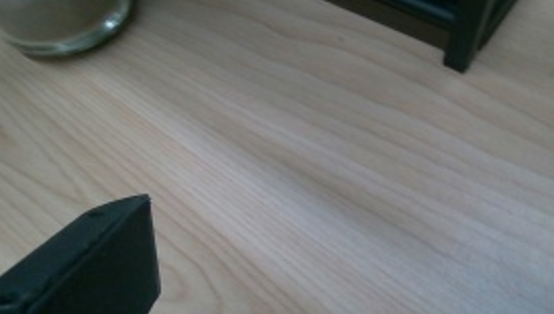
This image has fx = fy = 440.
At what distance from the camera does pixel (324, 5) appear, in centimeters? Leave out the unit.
20.9
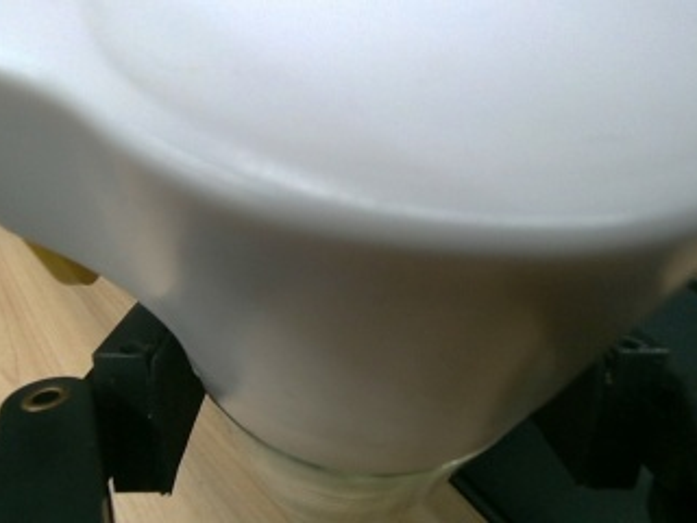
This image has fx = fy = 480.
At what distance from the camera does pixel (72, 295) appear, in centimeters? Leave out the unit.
26.5
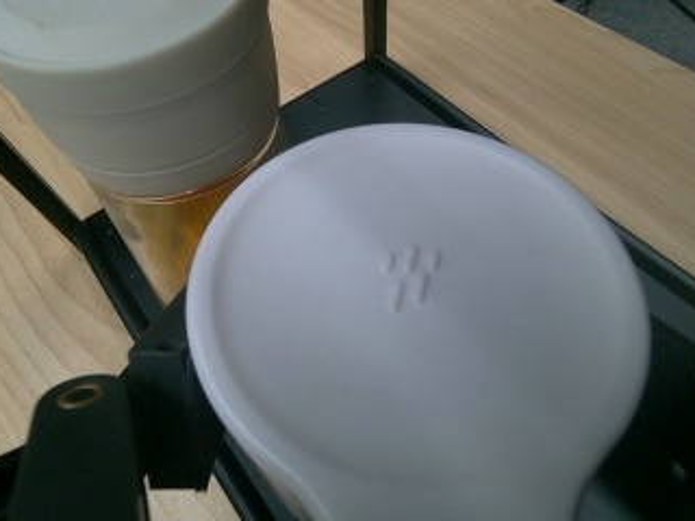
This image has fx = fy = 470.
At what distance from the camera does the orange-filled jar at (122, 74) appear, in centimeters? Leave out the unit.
8.0
